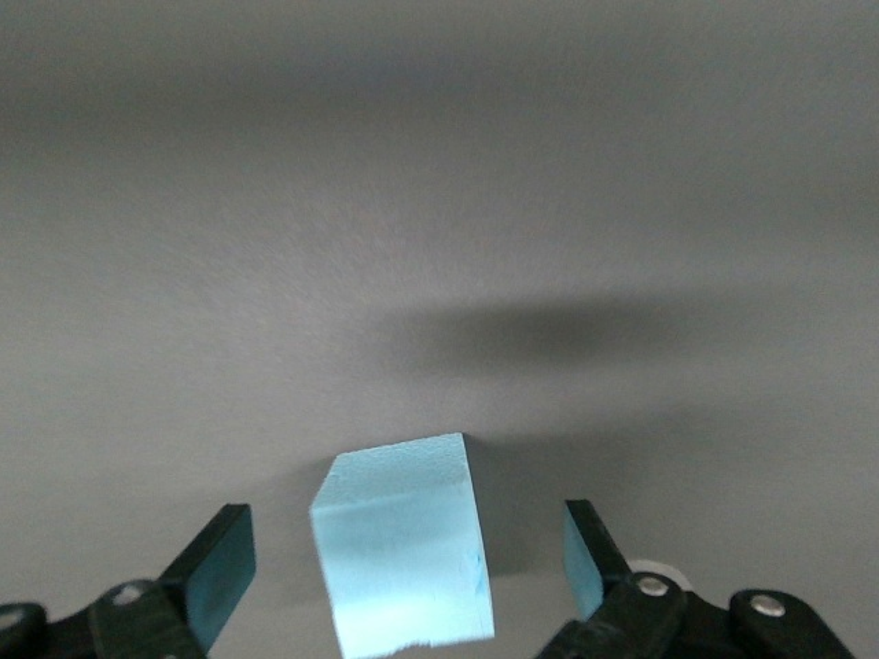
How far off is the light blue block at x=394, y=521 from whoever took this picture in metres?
0.194
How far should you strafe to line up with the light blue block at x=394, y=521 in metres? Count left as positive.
+0.008
